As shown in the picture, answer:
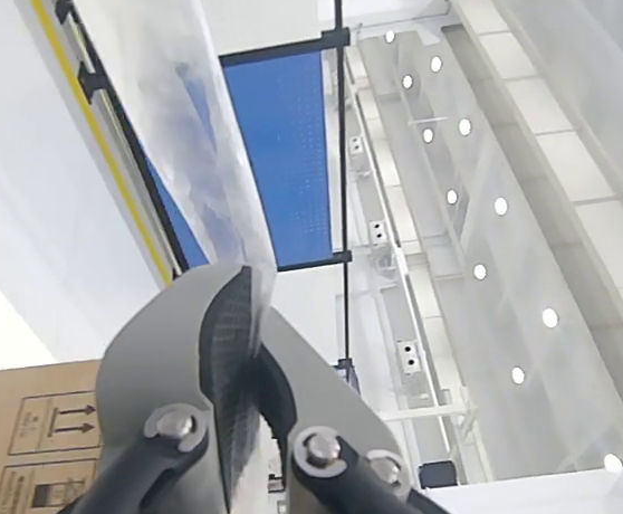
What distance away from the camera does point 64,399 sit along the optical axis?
0.263m

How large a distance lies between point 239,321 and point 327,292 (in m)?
3.615

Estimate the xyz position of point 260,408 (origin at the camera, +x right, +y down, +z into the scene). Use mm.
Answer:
(-11, 34, 116)

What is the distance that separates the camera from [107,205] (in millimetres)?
2412

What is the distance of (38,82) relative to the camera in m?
1.885

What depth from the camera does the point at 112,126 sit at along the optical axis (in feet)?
8.329

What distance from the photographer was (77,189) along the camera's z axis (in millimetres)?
2084

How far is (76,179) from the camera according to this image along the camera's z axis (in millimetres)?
2099

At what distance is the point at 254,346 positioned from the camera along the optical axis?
0.116 m

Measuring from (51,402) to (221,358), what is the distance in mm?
205

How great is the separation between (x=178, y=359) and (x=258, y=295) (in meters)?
0.031

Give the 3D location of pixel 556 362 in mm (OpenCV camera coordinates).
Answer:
(2835, 1237, 6385)

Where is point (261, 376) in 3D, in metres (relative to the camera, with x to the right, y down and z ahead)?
(-0.010, 0.026, 0.113)

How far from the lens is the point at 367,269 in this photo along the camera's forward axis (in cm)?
774.9

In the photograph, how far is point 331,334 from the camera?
4134 mm

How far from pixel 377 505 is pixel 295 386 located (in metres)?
0.031

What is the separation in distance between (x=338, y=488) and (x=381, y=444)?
15 millimetres
